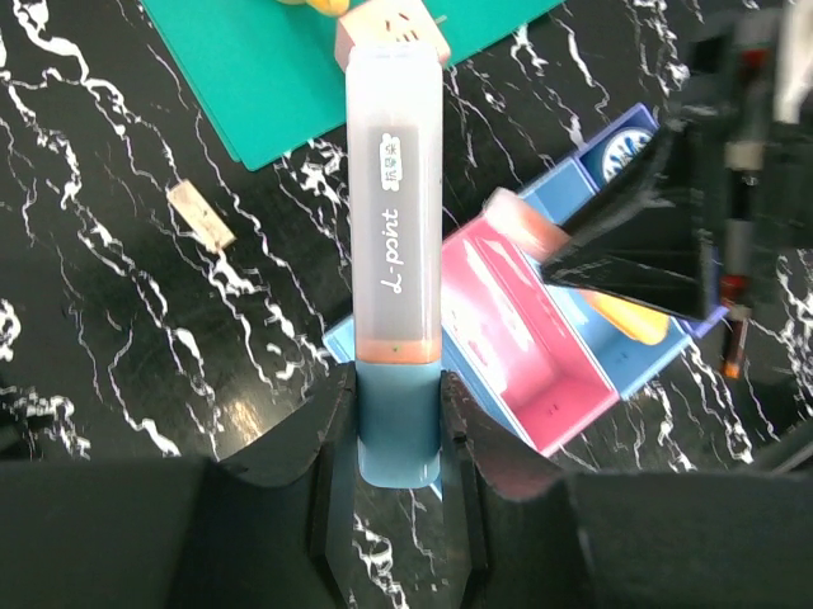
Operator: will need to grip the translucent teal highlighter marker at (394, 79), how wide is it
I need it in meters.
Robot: ~0.022 m
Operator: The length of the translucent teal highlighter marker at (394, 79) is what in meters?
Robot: ~0.113 m
